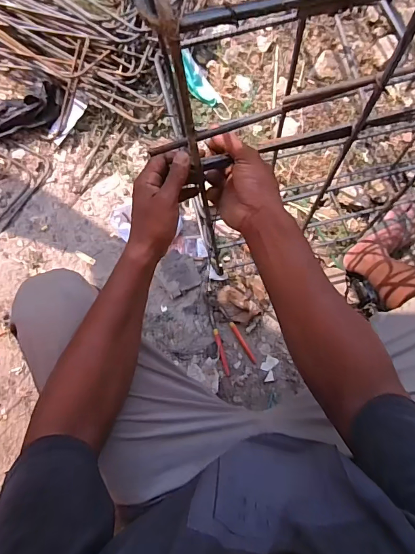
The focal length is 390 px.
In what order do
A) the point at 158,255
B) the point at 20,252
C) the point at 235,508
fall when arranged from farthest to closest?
the point at 20,252 → the point at 158,255 → the point at 235,508

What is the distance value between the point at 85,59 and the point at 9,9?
253 millimetres

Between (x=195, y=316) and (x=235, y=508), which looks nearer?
(x=235, y=508)

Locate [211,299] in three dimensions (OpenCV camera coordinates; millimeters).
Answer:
(11, 59, 1010)

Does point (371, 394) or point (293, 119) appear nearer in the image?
point (371, 394)

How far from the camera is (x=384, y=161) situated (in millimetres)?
1088

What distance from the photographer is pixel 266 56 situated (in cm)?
112.1

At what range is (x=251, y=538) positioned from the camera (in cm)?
34.6

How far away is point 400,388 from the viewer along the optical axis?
41.7cm

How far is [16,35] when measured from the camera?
1006mm

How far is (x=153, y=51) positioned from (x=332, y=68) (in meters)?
0.497

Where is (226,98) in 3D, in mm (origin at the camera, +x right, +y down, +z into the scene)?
(53, -507, 1107)

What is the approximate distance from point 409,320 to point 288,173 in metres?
0.571

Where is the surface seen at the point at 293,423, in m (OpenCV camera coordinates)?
(0.119, 0.204, 0.543)

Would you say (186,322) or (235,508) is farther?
(186,322)

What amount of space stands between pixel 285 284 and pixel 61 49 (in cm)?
94.2

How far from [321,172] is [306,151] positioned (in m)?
0.075

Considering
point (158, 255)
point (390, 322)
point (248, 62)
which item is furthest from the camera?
point (248, 62)

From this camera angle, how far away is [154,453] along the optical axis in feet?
1.672

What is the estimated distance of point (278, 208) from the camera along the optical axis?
17.57 inches

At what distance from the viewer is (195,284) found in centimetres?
103.4

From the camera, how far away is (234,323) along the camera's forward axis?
3.319 ft

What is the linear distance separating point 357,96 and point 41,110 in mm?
865
